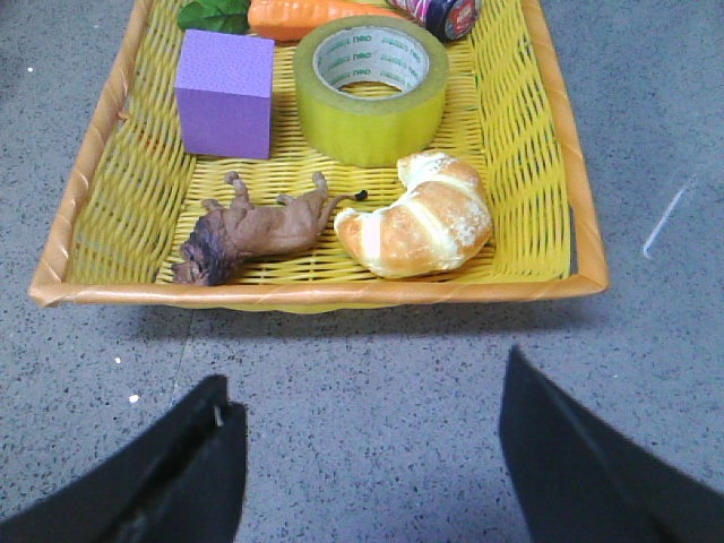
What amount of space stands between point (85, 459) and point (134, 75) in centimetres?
25.1

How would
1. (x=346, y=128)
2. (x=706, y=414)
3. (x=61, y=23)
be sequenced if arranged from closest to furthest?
(x=706, y=414), (x=346, y=128), (x=61, y=23)

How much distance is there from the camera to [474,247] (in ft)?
1.049

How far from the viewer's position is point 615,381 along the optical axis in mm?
318

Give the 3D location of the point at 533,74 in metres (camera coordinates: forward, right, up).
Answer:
(0.379, 0.118, 0.124)

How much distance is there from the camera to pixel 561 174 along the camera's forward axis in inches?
12.93

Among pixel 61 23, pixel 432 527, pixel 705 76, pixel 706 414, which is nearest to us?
pixel 432 527

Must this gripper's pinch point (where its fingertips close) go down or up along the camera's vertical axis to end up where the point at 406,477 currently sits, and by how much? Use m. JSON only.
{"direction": "down", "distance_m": 0.081}

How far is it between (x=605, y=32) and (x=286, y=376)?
0.425 m

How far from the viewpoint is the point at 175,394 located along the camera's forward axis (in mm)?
313

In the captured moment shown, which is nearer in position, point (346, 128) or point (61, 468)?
point (61, 468)

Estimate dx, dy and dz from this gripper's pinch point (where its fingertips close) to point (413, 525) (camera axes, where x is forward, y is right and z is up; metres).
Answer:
(0.159, 0.024, -0.099)

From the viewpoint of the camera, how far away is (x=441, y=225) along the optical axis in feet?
1.026

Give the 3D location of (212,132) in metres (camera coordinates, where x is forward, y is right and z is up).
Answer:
(0.381, -0.100, 0.085)

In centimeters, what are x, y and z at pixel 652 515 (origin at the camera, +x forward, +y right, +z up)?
(6.4, 3.3, -2.9)

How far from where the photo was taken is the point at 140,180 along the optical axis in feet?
1.168

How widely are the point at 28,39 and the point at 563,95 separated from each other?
46.0 cm

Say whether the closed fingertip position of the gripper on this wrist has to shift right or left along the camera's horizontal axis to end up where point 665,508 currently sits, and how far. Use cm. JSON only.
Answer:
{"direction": "right", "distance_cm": 3.3}

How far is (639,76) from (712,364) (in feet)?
0.865

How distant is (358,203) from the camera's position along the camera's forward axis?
0.383 metres

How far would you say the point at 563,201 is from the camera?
318 mm

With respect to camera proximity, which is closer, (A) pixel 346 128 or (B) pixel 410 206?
(B) pixel 410 206

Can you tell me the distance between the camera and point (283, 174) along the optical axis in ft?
1.310

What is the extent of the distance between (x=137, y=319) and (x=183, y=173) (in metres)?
0.110

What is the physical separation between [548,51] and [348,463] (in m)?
0.291

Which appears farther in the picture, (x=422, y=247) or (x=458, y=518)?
(x=422, y=247)

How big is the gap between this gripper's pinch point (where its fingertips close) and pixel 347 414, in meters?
0.198
